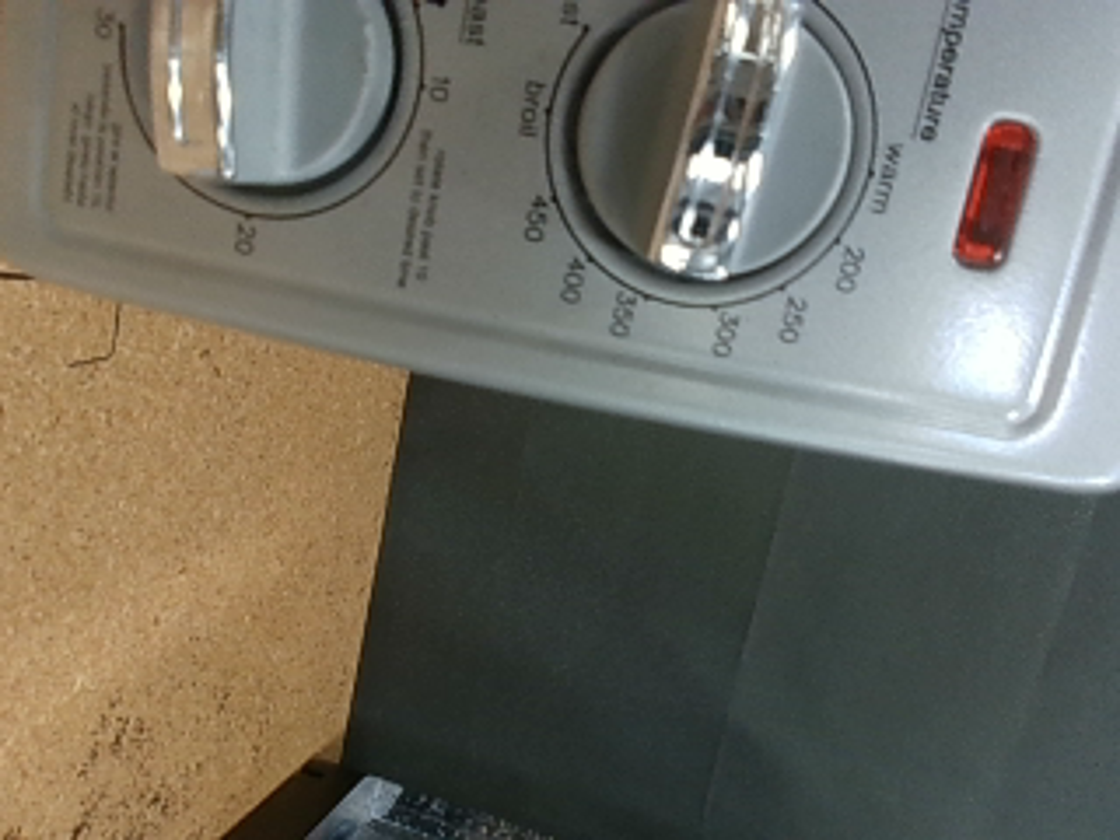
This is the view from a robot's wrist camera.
true length of the red lamp - 2.0 centimeters
